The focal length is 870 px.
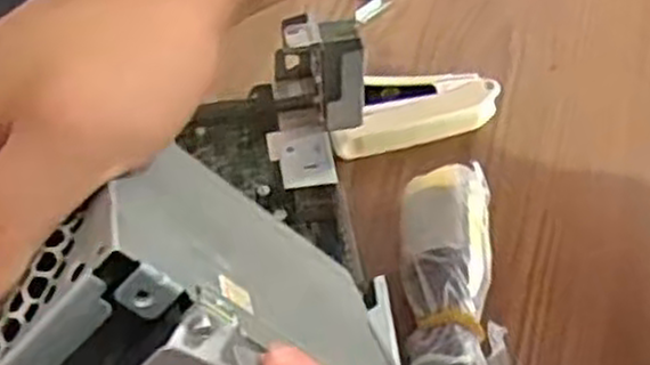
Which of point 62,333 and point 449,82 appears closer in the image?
point 62,333

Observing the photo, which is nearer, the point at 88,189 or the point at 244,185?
the point at 88,189

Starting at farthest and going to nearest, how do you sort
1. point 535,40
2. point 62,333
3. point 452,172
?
1. point 535,40
2. point 452,172
3. point 62,333

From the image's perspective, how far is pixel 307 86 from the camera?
44.0 centimetres

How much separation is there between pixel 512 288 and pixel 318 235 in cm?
9.3

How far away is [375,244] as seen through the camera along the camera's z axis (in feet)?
1.397

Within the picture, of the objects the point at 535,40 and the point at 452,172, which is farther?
the point at 535,40

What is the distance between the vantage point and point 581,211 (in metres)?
0.435

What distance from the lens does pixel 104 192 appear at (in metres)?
0.209

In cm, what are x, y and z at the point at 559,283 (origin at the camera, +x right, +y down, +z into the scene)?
(10.6, 4.6, 40.4)

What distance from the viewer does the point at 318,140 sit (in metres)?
0.413

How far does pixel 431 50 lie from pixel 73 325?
0.361m

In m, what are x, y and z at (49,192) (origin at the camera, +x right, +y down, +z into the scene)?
(-0.065, 0.002, 0.201)

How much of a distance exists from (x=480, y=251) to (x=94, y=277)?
23.4 cm

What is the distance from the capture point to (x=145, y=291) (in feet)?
0.632

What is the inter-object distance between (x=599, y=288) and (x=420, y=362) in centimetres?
10.3

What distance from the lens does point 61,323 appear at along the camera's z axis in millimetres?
191

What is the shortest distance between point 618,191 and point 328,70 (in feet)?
0.529

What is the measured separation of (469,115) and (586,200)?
7.3cm

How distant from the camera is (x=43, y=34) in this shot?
0.210 metres

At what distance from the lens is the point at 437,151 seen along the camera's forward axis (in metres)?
0.466

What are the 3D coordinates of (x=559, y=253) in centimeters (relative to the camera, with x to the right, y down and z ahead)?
(10.9, 3.3, 41.7)

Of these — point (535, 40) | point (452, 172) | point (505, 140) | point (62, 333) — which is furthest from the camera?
point (535, 40)
